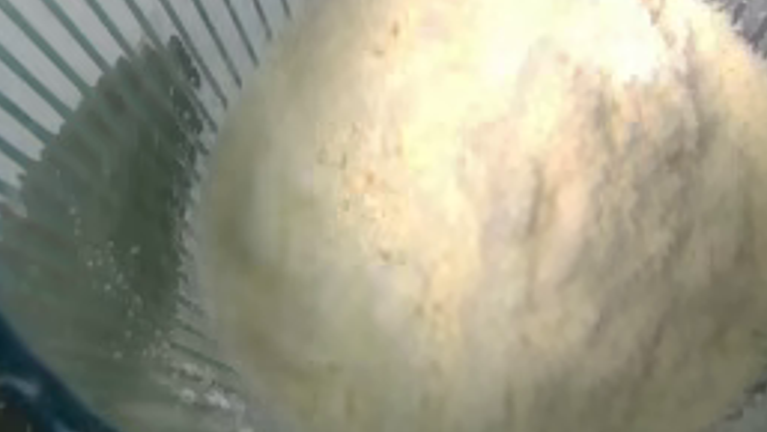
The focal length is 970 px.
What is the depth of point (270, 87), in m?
0.140
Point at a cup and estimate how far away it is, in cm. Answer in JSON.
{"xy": [559, 108], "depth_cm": 12.8}
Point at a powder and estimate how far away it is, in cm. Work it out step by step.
Location: (496, 207)
Opposite edges: (287, 34), (734, 406)
Apparent size = √((734 - 287)² + (406 - 34)²) = 582 px
Actual size ≈ 7.9 cm
Depth = focal length × actual size / apparent size = 970 × 7.9 / 582 = 13.2 cm
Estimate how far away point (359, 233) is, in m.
0.128
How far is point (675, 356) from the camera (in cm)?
11.7
